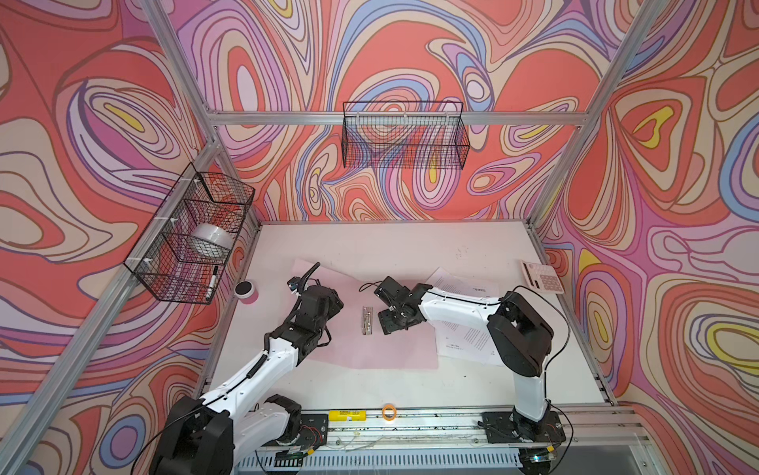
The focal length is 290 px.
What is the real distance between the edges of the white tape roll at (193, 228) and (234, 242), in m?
0.117
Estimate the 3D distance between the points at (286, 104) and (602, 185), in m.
1.007
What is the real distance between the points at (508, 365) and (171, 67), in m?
1.097
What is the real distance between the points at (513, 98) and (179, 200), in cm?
102.0
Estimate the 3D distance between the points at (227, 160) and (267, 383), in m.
0.814
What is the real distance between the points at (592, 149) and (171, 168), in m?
1.264
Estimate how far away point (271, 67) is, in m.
0.834
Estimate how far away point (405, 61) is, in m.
0.834
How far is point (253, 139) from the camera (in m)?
0.989
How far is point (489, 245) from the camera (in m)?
1.170
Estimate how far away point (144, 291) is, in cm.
68.0
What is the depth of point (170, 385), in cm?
75.7
